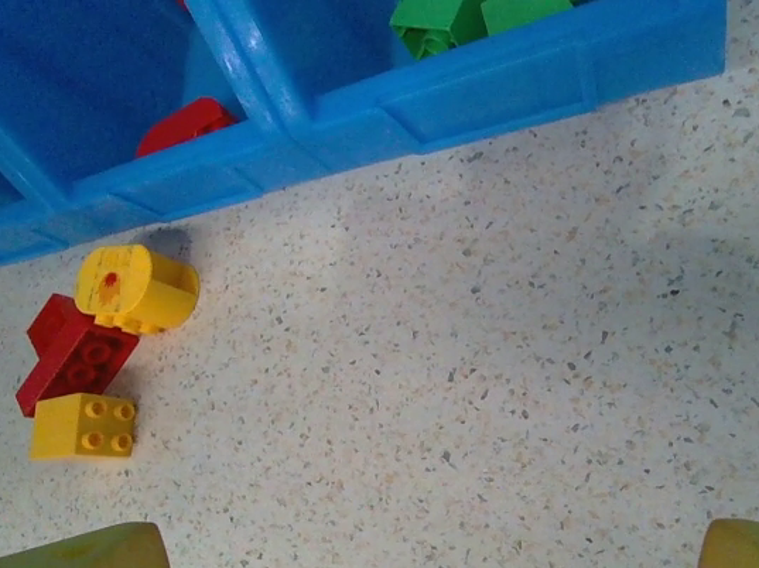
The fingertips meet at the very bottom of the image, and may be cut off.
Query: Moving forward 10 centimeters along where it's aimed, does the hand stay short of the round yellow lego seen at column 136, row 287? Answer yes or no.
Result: Yes
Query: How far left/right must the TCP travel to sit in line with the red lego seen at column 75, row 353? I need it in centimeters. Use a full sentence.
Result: Lining my fingers up with the red lego seen at column 75, row 353 takes a sideways move of 19.2 centimeters to the left.
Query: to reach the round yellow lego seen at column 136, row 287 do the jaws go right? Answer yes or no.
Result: No
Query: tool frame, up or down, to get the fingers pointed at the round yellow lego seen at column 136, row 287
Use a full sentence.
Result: In the gripper's own frame, pointing straight at the round yellow lego seen at column 136, row 287 requires the gripper to move down.
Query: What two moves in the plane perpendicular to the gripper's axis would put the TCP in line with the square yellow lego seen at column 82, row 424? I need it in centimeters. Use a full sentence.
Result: To line the gripper up with the square yellow lego seen at column 82, row 424 in its own frame, it should move 17.4 centimeters to the left and 8.7 centimeters down.
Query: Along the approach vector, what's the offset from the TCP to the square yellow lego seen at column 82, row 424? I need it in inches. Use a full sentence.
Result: In the pointing direction, the distance still to close between the jaws and the square yellow lego seen at column 82, row 424 is 6.4 inches.
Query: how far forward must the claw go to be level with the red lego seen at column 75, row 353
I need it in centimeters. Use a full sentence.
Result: The along-axis distance from the fingertips to the red lego seen at column 75, row 353 works out to 19.7 centimeters.
